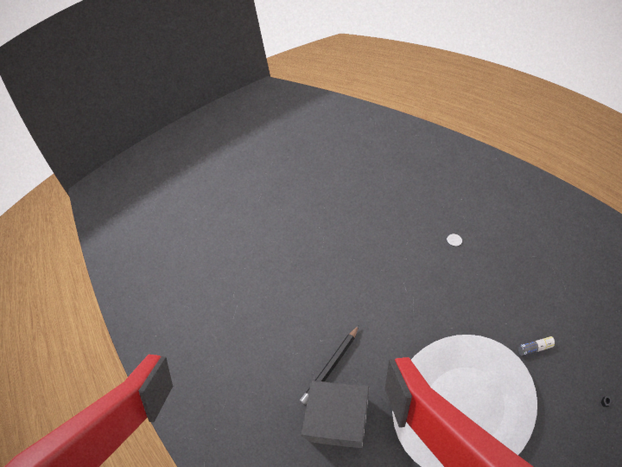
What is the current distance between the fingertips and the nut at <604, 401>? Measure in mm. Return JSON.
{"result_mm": 420}
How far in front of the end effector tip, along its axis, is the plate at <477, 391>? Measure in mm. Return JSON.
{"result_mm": 148}
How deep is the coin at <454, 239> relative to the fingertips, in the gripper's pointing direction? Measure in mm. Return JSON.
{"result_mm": 335}
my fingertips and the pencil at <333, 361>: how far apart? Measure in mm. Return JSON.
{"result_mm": 256}
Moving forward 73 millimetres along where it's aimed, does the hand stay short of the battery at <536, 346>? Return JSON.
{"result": true}
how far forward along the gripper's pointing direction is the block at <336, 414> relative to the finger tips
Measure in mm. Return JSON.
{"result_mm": 123}
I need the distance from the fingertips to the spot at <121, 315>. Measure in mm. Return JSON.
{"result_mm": 448}
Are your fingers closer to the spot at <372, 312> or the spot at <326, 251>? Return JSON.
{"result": "spot at <372, 312>"}
